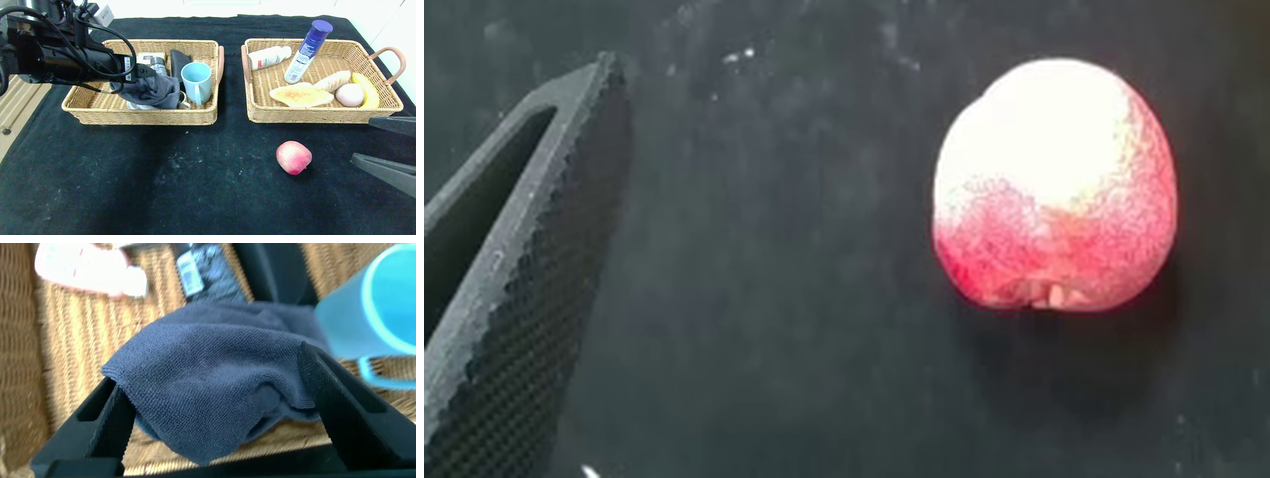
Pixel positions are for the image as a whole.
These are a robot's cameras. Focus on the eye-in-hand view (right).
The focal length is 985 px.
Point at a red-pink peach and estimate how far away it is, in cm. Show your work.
Position in the image: (1056, 182)
Edges: (1055, 58), (1055, 309)
Span in the image = 309 - 58 = 251 px
Physical span ≈ 6.9 cm
Distance = focal length × physical span / span in the image = 985 × 6.9 / 251 = 27.1 cm
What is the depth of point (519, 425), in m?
0.093
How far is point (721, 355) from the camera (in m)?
0.316
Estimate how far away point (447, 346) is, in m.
0.084
